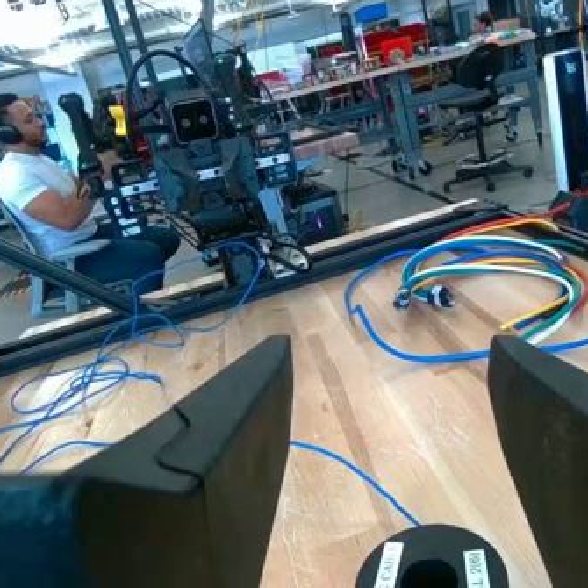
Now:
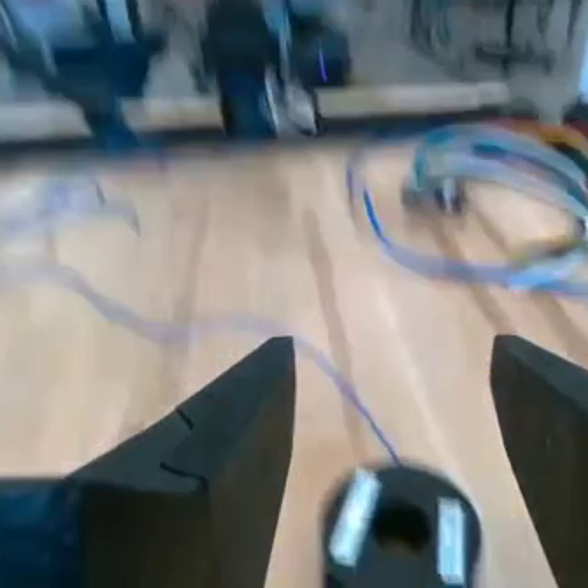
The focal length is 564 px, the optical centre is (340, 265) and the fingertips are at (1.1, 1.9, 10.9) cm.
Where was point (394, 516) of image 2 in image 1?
[422, 573]
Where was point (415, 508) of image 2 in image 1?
[440, 562]
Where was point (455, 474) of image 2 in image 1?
[482, 533]
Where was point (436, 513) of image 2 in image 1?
[459, 560]
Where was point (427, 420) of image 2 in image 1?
[453, 498]
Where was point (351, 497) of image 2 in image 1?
[379, 563]
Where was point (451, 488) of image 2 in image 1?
[474, 538]
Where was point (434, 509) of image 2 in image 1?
[457, 557]
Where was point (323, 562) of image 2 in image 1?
out of view
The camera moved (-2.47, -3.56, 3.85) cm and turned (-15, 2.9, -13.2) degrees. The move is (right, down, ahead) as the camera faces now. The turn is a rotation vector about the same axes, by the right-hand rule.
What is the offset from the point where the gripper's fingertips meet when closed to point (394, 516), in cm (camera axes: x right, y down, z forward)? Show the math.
Same point in image 1: (422, 573)
Lens distortion: small
With the camera's turn undone = (422, 573) rotated by (15, -2.9, 13.2) degrees = (337, 408)
Disparity in y = 408 - 516 = -108 px
Pixels from centre = 408 - 265 = 143 px
Depth = (focal length * move down - pixels from centre * move ahead) / disparity = (564 * (-3.56) - 143 * 3.85) / (-108) = (-2007.84 - 550.55) / (-108) = -2558.39 / (-108) = 23.7 cm
Right of the camera ~ 2.3 cm
Down from the camera ~ 10.7 cm
From the fingertips = (right, down, depth) - fingertips = (2.3, 10.7, 23.7) - (1.1, 1.9, 10.9) = (1.2, 8.8, 12.8) cm
Is that point where the fingertips would close? no
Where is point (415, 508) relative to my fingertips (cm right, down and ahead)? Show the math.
Same point in image 1: (440, 562)
Lens distortion: small
With the camera's turn undone = (440, 562) rotated by (15, -2.9, 13.2) degrees = (355, 403)
Disparity in y = 403 - 508 = -105 px
Pixels from centre = 403 - 265 = 138 px
Depth = (focal length * move down - pixels from centre * move ahead) / disparity = (564 * (-3.56) - 138 * 3.85) / (-105) = (-2007.84 - 531.3) / (-105) = -2539.14 / (-105) = 24.2 cm
Right of the camera = (x - centre x) * depth / focal length = (415 - 340) * 24.2 / 564 = 3.2 cm
Down from the camera = (y - centre y) * depth / focal length = (508 - 265) * 24.2 / 564 = 10.4 cm
From the fingertips = (right, down, depth) - fingertips = (3.2, 10.4, 24.2) - (1.1, 1.9, 10.9) = (2.1, 8.5, 13.3) cm
Is that point where the fingertips would close? no
